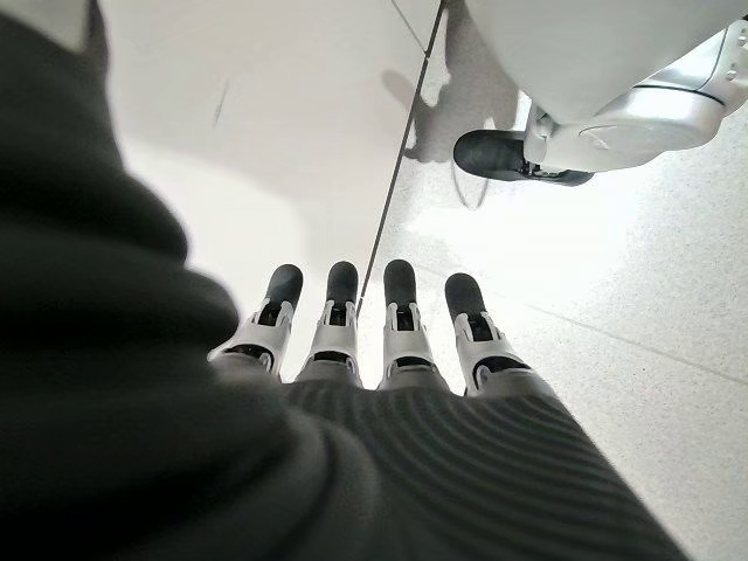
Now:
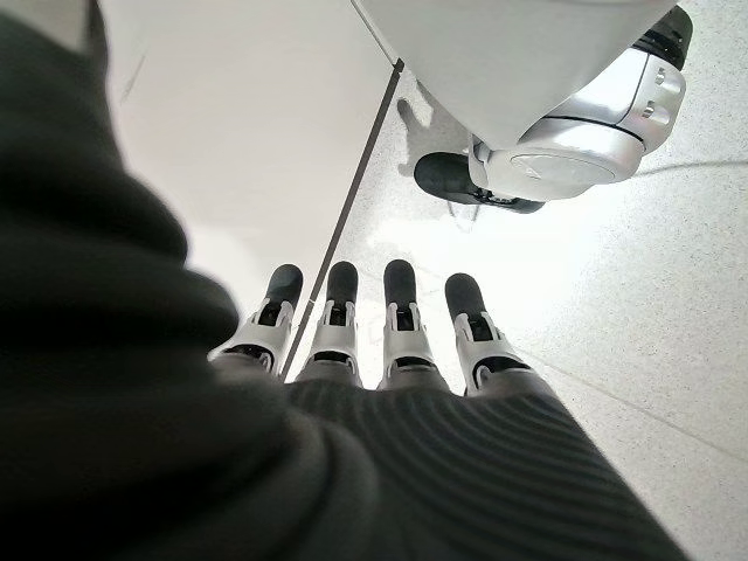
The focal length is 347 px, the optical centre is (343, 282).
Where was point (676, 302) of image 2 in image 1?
[745, 257]
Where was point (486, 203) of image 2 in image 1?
[532, 178]
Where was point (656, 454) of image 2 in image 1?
[735, 416]
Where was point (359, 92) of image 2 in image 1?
[395, 84]
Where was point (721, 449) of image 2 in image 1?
out of view
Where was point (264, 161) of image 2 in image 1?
[319, 167]
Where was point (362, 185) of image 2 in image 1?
[400, 177]
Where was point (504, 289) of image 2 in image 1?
[559, 264]
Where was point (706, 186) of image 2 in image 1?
out of view
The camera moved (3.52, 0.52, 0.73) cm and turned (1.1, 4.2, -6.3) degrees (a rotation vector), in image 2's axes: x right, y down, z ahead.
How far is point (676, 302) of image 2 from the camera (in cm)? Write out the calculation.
In image 1: (745, 257)
Lens distortion: too large to triangulate
Depth by eye ~ 44.3 cm
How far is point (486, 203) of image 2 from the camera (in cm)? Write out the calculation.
In image 1: (532, 178)
Lens distortion: small
Without the rotation = (532, 178) rotated by (-1.1, -4.2, 6.3) degrees = (509, 208)
Shift in x = 509 - 486 = 23 px
Pixels from centre = 509 - 343 = 166 px
Depth = (focal length * move right - pixels from centre * move ahead) / shift = (347 * 3.52 - 166 * 0.73) / 23 = (1221.44 - 121.18) / 23 = 1100.26 / 23 = 47.8 cm
